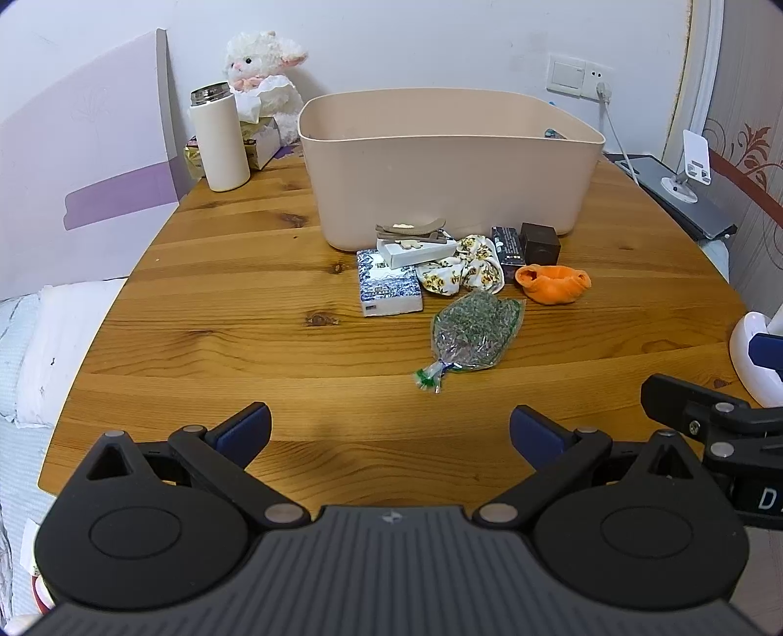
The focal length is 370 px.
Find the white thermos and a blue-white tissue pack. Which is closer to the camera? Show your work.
White thermos: pixel (220, 140), depth: about 40.9 cm
Blue-white tissue pack: pixel (388, 290), depth: about 27.7 cm
Comparison: 27.7 < 40.9
Closer: blue-white tissue pack
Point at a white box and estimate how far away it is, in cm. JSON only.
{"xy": [416, 251], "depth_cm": 28.8}
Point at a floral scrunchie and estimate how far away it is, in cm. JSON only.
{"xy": [465, 267], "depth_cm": 28.9}
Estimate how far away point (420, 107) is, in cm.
41.0
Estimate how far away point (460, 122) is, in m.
0.428
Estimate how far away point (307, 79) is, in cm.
59.6
